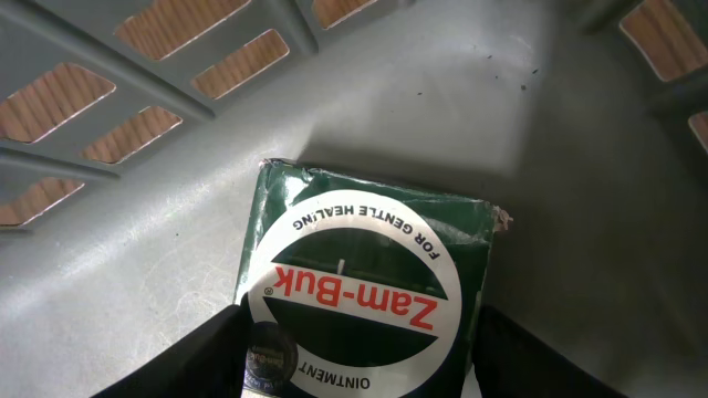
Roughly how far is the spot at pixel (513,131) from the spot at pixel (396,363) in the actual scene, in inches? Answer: 2.9 inches
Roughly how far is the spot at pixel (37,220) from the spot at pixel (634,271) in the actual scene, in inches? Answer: 7.1 inches
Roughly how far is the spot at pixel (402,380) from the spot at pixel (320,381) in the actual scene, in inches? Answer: 0.8 inches
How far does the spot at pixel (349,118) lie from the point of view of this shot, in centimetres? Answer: 11.4 centimetres
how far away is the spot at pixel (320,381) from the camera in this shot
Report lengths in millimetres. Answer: 86 millimetres
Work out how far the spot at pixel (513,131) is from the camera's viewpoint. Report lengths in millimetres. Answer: 108 millimetres
